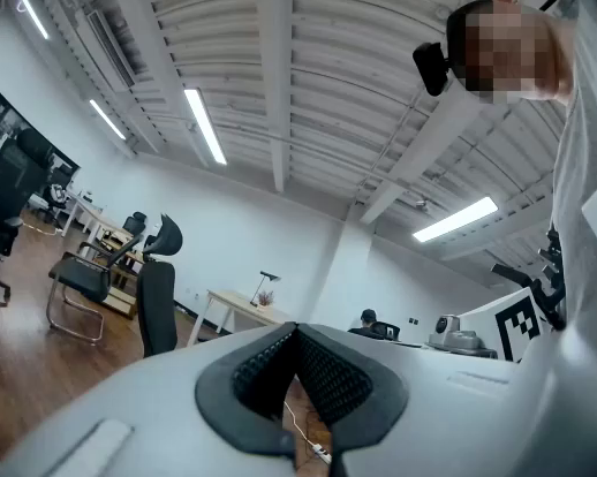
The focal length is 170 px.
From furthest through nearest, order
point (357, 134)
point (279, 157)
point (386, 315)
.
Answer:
point (386, 315) > point (279, 157) > point (357, 134)

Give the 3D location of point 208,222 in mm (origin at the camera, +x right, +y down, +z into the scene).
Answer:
(-1649, -290, 2954)

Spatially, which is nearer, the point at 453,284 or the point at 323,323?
the point at 323,323

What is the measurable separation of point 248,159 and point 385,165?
232.7 cm

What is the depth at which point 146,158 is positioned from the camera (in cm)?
328.1

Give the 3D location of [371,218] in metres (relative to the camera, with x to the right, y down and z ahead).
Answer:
(1.177, -0.327, 2.685)

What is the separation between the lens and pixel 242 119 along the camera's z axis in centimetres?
214.4

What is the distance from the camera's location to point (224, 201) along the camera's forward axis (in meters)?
3.087

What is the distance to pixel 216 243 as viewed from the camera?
286.3 centimetres

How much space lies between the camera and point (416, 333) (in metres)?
2.603

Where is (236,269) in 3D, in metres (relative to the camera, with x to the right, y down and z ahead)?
(-1.025, 0.509, 2.773)

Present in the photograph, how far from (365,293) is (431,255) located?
5.286 ft

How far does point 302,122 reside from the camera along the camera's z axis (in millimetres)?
1911

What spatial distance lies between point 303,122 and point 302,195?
1368 mm

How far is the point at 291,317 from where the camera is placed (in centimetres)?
259.6

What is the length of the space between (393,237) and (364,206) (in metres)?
0.802

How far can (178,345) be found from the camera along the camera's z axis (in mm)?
1516

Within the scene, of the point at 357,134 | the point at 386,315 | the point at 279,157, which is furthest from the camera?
the point at 386,315

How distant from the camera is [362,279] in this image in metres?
2.617

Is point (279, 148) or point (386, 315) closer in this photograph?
point (279, 148)

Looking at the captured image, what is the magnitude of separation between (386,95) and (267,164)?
218.7 cm

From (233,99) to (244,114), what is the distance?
25.8 cm

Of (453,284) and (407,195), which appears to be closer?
(407,195)
